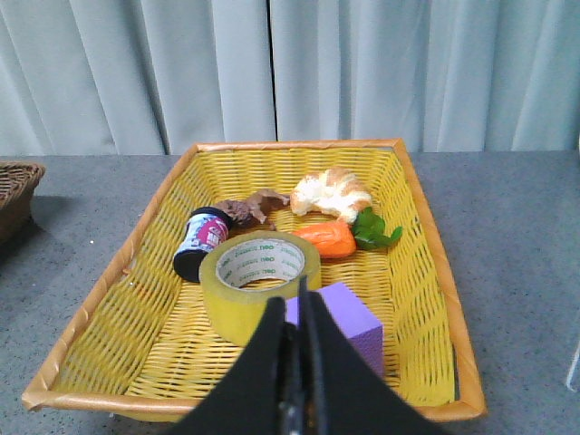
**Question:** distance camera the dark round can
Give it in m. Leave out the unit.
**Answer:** 0.472

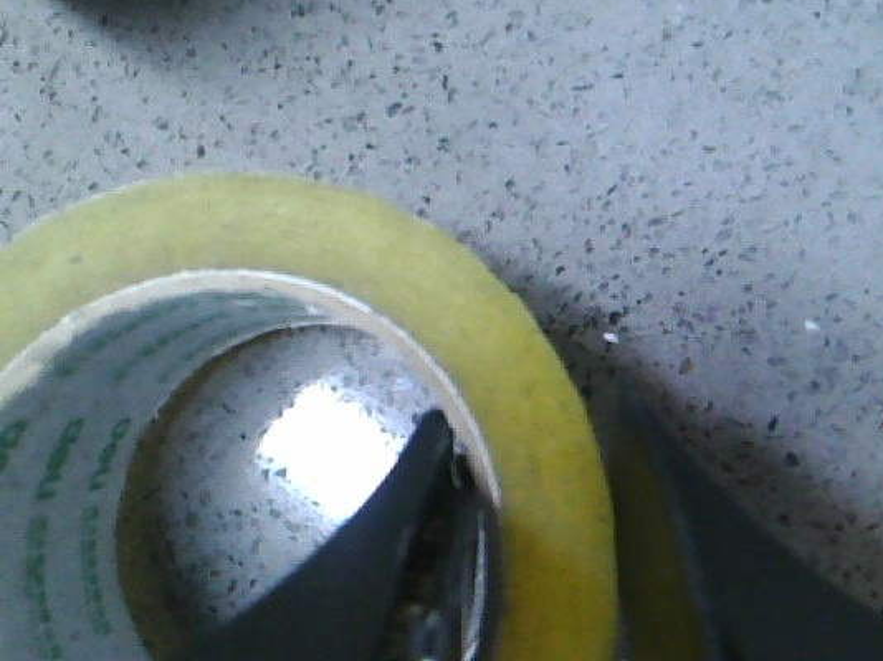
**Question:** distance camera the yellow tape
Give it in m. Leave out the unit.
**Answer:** 0.109

